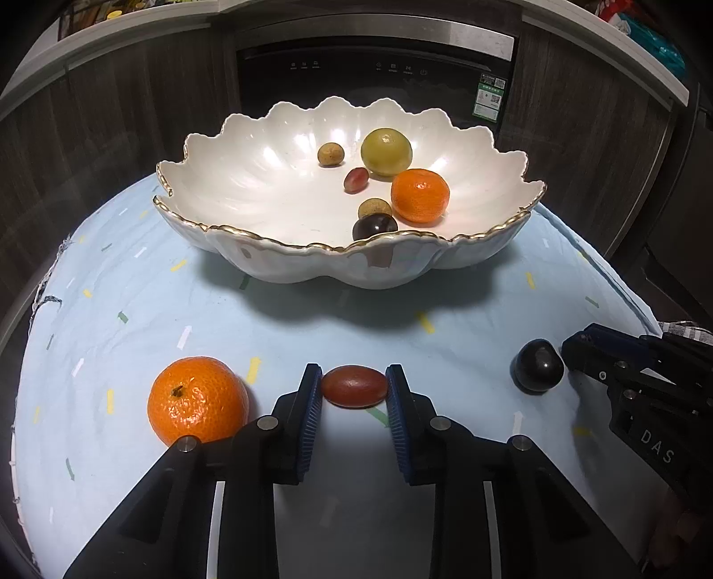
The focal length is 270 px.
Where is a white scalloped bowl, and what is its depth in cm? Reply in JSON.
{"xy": [249, 178], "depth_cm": 22.6}
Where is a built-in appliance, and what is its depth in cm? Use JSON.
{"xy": [378, 71], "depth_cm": 36.4}
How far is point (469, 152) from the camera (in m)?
0.218
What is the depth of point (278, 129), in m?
0.245
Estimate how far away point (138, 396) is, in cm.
10.9
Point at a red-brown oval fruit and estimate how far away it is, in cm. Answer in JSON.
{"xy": [354, 385], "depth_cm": 11.1}
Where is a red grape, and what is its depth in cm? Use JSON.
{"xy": [355, 179], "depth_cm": 21.4}
